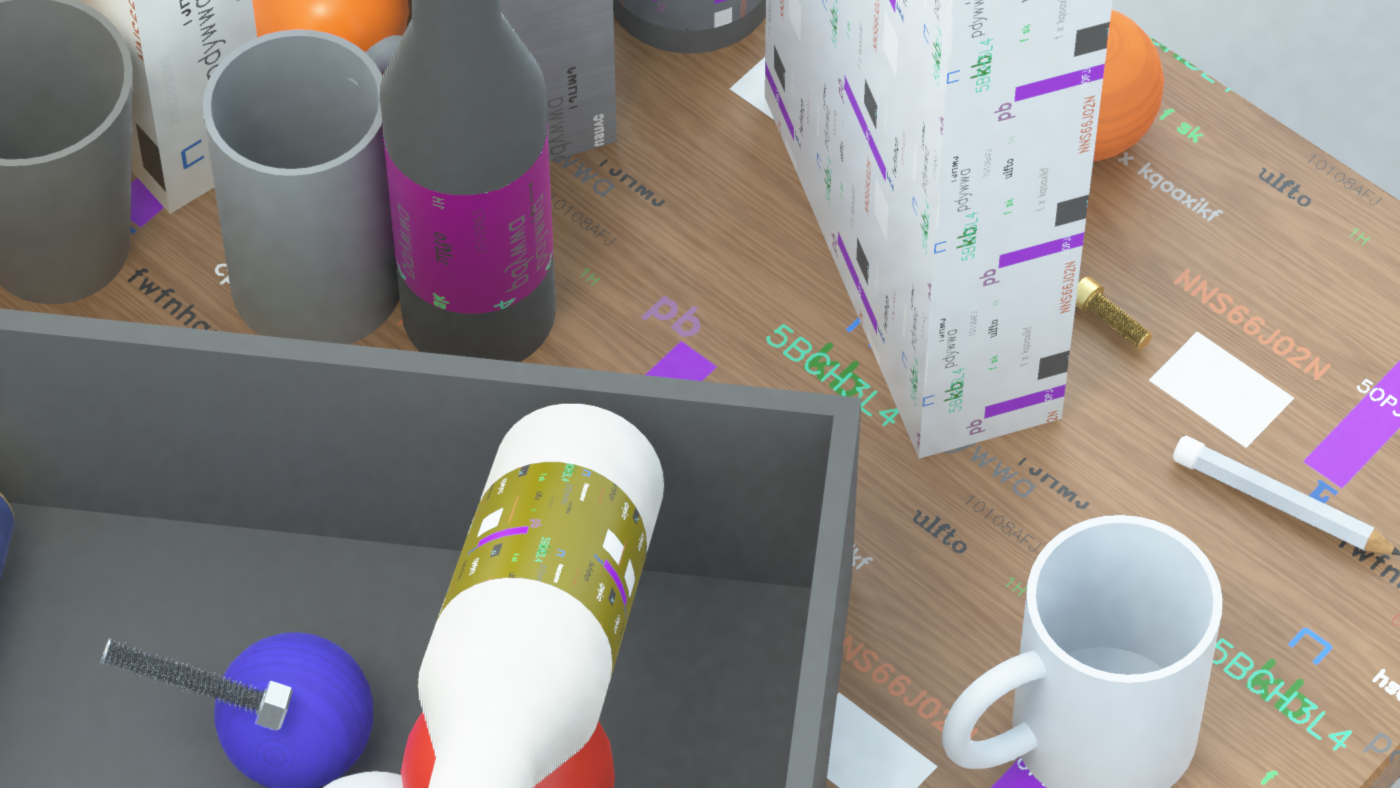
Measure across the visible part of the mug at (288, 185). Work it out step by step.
True size ≈ 6.4 cm
Edges: (214, 185), (387, 187)
Size in pixels = sqrt((387 - 214)^2 + (187 - 185)^2) = 173 px
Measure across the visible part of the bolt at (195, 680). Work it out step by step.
True size ≈ 6.6 cm
Edges: (105, 650), (286, 710)
Size in pixels = sqrt((286 - 105)^2 + (710 - 650)^2) = 191 px
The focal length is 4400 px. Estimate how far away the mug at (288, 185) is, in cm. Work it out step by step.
Distance = focal length * true size / size in pixels = 4400 * 6.4 / 173 = 162.8 cm
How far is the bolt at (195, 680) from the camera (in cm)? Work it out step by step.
Distance = focal length * true size / size in pixels = 4400 * 6.6 / 191 = 152.0 cm
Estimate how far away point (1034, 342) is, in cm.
162.8
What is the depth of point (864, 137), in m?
1.61
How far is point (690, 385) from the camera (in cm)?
154.4
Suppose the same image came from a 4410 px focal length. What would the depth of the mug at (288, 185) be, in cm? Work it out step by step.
Distance = focal length * true size / size in pixels = 4410 * 6.4 / 173 = 163.1 cm
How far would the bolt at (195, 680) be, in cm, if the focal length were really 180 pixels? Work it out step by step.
Distance = focal length * true size / size in pixels = 180 * 6.6 / 191 = 6.2 cm
